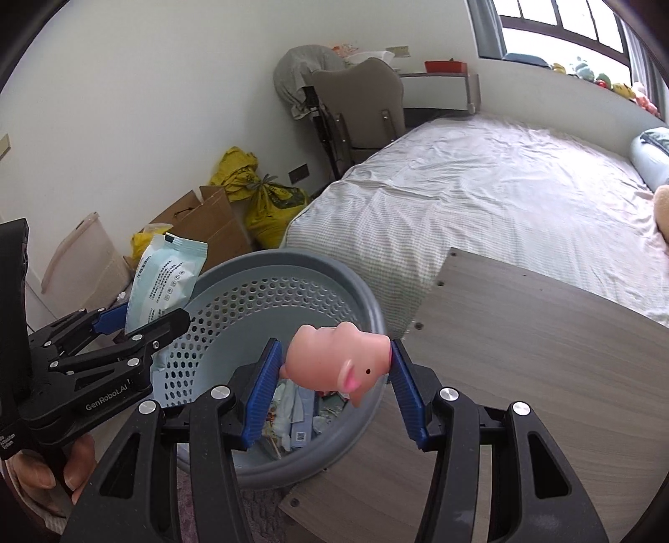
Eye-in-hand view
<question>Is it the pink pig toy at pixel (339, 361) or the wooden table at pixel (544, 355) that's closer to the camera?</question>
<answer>the pink pig toy</answer>
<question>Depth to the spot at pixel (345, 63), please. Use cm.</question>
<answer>~107.4 centimeters</answer>
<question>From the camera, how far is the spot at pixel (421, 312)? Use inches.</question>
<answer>~9.1 inches</answer>
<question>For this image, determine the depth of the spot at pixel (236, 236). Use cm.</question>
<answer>~104.3 centimeters</answer>
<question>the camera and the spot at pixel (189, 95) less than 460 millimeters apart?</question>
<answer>no</answer>
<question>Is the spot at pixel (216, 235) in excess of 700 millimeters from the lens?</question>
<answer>yes</answer>
